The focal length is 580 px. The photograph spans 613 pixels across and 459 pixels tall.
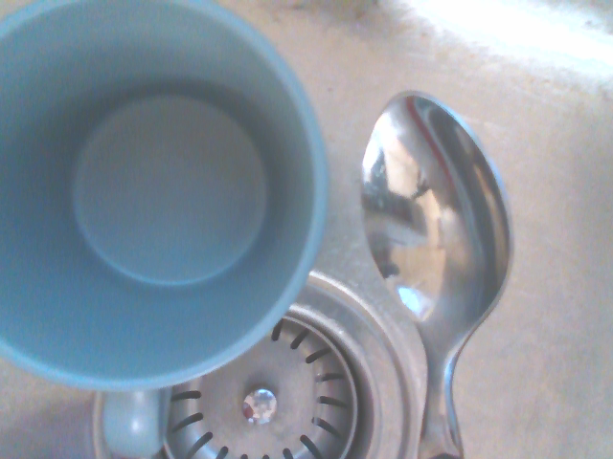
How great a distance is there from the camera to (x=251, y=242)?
20.7 centimetres

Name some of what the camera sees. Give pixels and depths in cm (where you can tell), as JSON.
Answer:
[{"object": "spoon", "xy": [436, 229]}, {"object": "blue-grey cup", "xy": [152, 190], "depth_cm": 20.4}, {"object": "round drain strainer", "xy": [259, 405], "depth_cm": 22.5}]

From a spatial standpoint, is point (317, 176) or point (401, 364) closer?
point (317, 176)

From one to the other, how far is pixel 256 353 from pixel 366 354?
0.042 m

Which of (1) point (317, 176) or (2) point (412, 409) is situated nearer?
(1) point (317, 176)

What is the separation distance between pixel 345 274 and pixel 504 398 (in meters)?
0.078

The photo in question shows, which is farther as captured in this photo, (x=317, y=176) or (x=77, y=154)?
(x=77, y=154)

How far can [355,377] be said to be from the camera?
0.224 metres

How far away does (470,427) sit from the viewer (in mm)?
225

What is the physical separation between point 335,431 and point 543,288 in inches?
3.84

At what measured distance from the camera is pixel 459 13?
0.219 meters

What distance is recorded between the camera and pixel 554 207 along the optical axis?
0.736ft

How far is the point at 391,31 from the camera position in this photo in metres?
0.218

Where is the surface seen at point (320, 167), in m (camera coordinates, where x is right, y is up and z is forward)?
(0.003, 0.013, 0.129)

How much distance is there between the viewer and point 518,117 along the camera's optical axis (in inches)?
8.76

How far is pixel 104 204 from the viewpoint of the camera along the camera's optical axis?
203 mm

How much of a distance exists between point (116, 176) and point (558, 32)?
0.172 meters

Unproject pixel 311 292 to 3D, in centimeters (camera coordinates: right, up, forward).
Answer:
(0.2, -2.5, 21.8)
